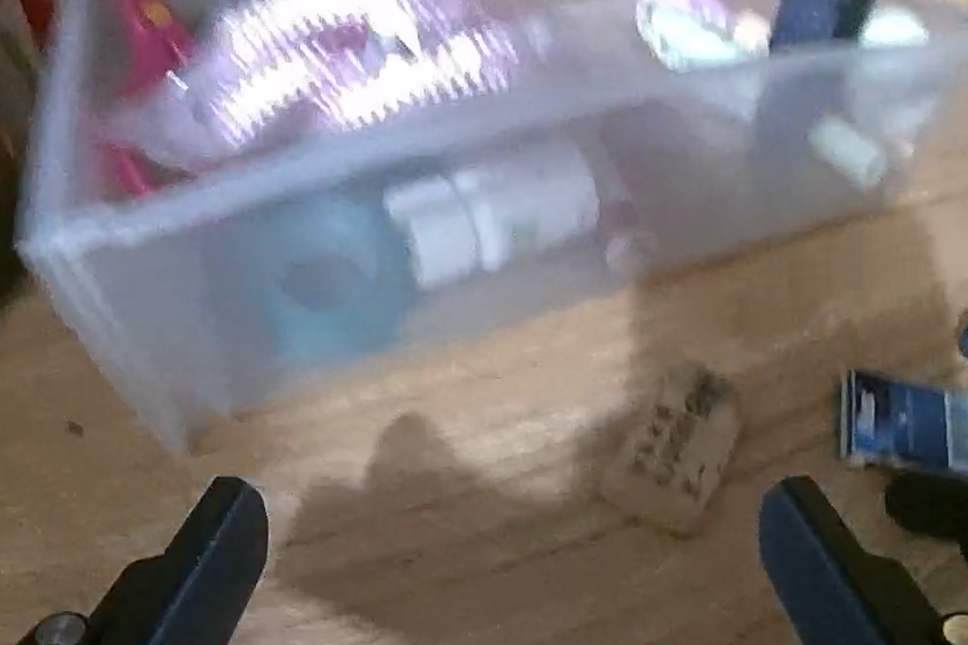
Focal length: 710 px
At a 1 centimetre opening, is the tan block @ x=677, y=452 narrow enough for the gripper fingers? (Y/N) N
In the wrist camera image, does the bin @ x=147, y=314 need to be moved right or left to be at the tan block @ x=677, y=452? right
